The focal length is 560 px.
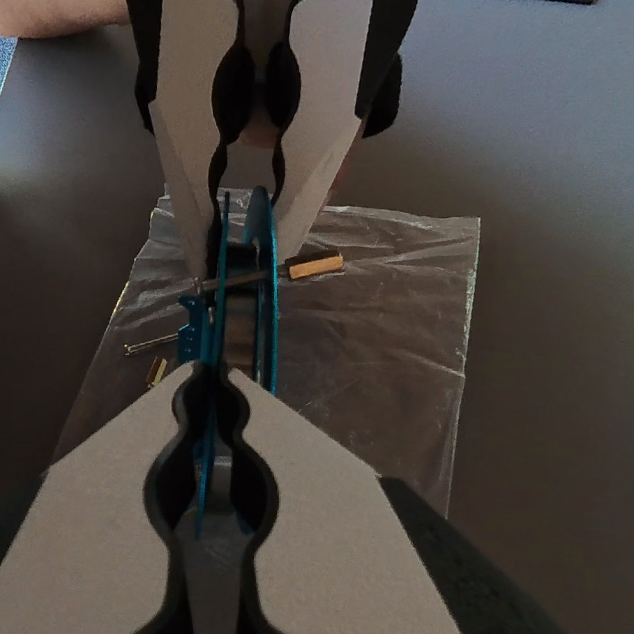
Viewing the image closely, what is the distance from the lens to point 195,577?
0.21 meters

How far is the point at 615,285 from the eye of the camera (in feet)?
1.05

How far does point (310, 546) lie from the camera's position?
0.256ft

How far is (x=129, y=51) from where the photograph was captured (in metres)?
0.42

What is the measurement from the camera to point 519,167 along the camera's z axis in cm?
36.8

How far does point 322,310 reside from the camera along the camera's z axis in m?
0.30
